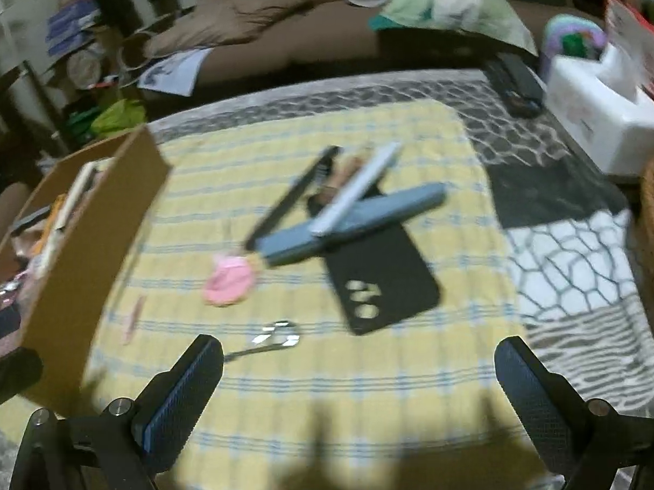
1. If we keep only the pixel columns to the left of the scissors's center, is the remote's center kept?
no
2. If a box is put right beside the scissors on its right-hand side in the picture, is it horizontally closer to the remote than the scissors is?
yes
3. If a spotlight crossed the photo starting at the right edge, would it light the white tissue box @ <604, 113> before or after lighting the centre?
before
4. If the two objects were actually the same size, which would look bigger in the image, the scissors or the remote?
the scissors
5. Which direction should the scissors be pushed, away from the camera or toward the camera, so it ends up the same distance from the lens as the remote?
away from the camera
